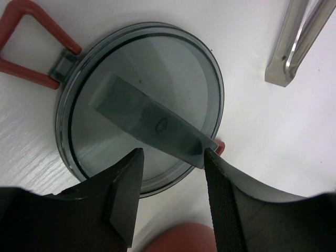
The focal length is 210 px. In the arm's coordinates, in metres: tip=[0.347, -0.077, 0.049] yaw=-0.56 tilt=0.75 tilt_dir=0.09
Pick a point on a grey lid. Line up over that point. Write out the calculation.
Grey lid: at (157, 68)
Spot straight below the gripper: (172, 152)
Offset right in the picture ~ 0.011 m, ignoring height (the point only appears left of the landing spot because of the viewpoint)
Offset up in the picture ~ 0.053 m
Picture right, in the arm's axes = (cos(yaw), sin(yaw)) = (cos(-0.56), sin(-0.56)) = (0.847, -0.531)
Picture up, in the arm's axes = (-sin(yaw), cos(yaw)) = (0.531, 0.847)
Move = offset right * picture right + offset up * picture up = 0.011 * (0.847, -0.531) + 0.053 * (0.531, 0.847) = (0.037, 0.039) m
New position = tip + move = (0.347, -0.077) + (0.037, 0.039) = (0.384, -0.038) m
Length of the move = sqrt(0.037**2 + 0.039**2) = 0.054 m
Lined up already (within 0.02 m)? 0.054 >= 0.02, so no
